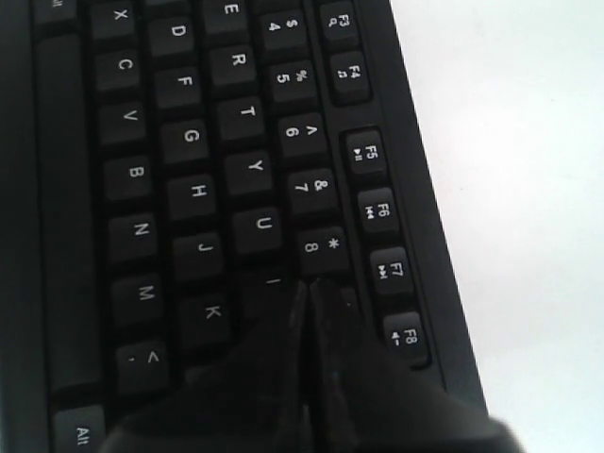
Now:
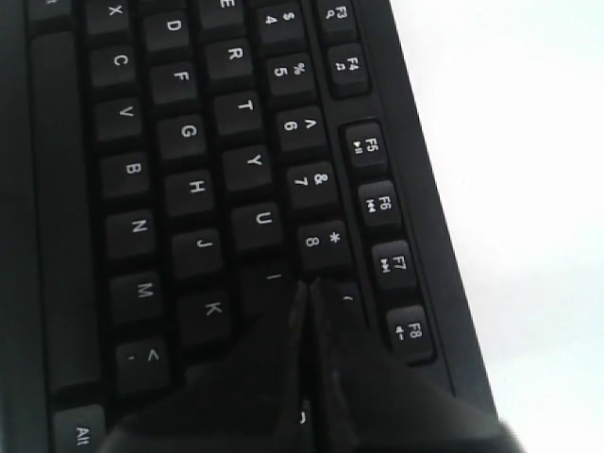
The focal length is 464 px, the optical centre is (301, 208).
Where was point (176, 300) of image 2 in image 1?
[177, 303]
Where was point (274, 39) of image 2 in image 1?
[277, 46]
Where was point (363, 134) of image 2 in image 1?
[364, 141]
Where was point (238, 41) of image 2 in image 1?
[241, 47]
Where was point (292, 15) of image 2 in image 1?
[295, 22]
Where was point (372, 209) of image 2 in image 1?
[370, 216]
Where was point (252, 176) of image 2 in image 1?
[253, 182]
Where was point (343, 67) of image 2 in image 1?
[344, 75]
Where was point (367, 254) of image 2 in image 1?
[365, 259]
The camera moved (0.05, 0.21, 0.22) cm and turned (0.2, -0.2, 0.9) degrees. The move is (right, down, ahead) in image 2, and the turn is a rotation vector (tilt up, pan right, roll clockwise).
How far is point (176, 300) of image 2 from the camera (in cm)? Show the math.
Same point in image 1: (177, 303)
Lens distortion: small
With the camera's turn undone = (177, 303) rotated by (-0.2, 0.2, -0.9) degrees = (180, 307)
Disparity in y = 307 - 300 = 7 px, too small to triangulate
Estimated depth ≈ 13.8 cm
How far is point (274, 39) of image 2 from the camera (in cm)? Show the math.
Same point in image 1: (277, 46)
Lens distortion: small
With the camera's turn undone = (277, 46) rotated by (-0.2, 0.2, -0.9) degrees = (276, 48)
Disparity in y = 48 - 39 = 9 px, too small to triangulate
Estimated depth ≈ 15.5 cm
